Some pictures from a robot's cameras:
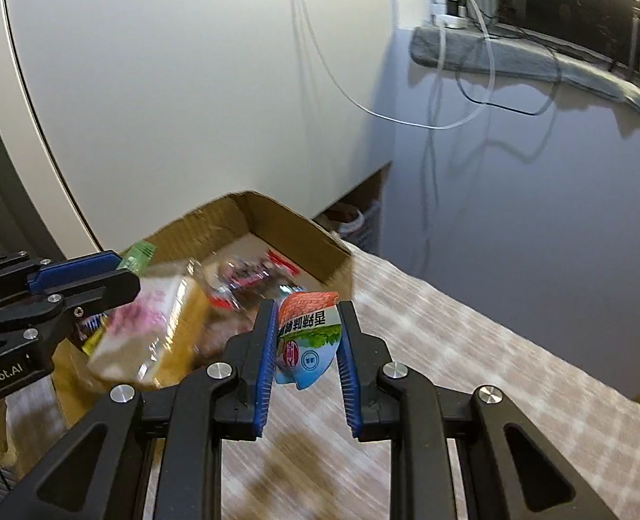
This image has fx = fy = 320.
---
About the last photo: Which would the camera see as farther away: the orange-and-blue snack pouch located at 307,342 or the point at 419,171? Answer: The point at 419,171
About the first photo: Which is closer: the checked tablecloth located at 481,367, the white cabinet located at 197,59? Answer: The checked tablecloth
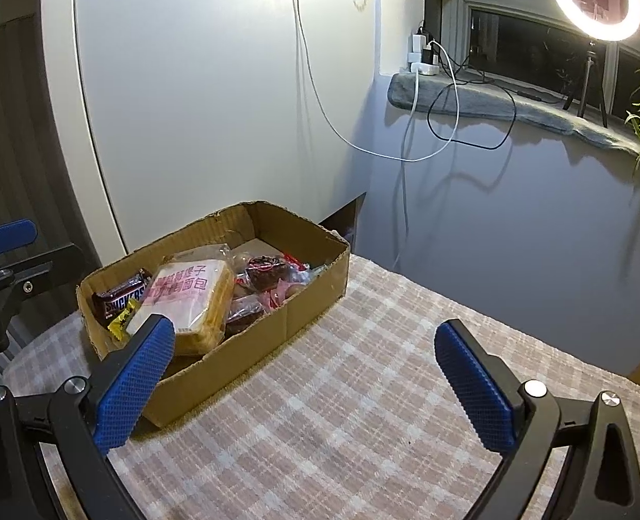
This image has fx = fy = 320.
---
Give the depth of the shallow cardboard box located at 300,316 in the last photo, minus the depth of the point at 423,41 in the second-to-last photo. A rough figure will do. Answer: -181mm
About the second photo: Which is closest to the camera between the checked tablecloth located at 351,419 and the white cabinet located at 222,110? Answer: The checked tablecloth
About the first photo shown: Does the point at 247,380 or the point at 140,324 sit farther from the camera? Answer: The point at 140,324
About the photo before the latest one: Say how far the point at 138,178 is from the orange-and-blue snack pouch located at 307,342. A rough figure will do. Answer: 308mm
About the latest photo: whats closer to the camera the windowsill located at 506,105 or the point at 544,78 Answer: The windowsill located at 506,105
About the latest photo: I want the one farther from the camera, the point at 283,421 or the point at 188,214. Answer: The point at 188,214
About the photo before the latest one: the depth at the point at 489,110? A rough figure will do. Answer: 493mm
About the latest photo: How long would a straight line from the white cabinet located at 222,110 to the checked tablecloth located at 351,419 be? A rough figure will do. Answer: 410mm
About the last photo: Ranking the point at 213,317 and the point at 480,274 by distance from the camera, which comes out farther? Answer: The point at 480,274
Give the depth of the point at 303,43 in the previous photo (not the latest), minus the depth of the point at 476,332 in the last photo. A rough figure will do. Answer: 68mm
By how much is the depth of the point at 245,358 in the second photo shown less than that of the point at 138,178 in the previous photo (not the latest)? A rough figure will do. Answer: 49mm
